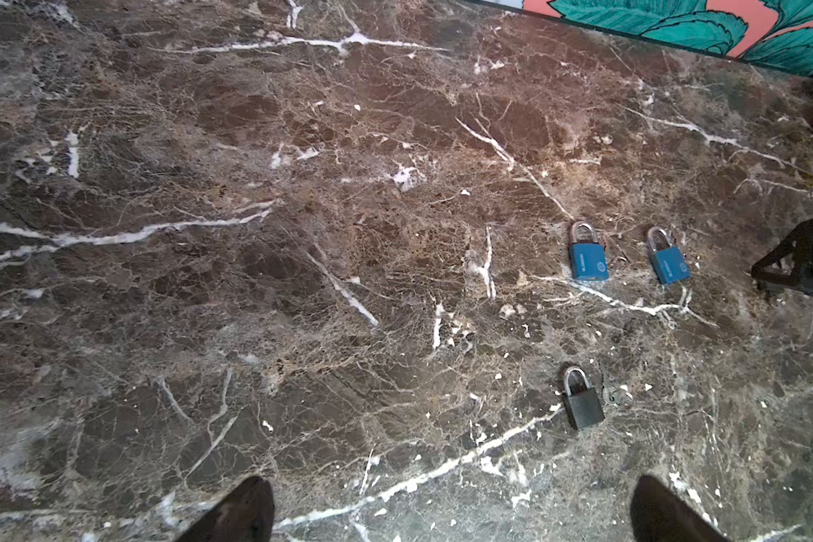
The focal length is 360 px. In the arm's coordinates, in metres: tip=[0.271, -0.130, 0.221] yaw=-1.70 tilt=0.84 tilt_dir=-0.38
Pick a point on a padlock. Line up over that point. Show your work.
Padlock: at (580, 396)
Spot straight below the gripper: (376, 450)
Gap right in the image ≈ 0.180 m
Gap up in the image ≈ 0.041 m
Image right, in the arm's axes = (cos(yaw), sin(yaw)) = (cos(-1.70), sin(-1.70)) = (-0.129, -0.992)
Image up, in the arm's axes = (-sin(yaw), cos(yaw)) = (0.992, -0.129)
Move = gap right × image right + gap up × image up = 0.180 × (-0.129, -0.992) + 0.041 × (0.992, -0.129) = (0.017, -0.184) m
Target = tip + move = (0.271, -0.130) + (0.017, -0.184) = (0.288, -0.314) m
Distance to move = √(0.017² + (-0.184)²) = 0.185 m
Lined up before moving (within 0.02 m)? 0.185 ≥ 0.02, so no
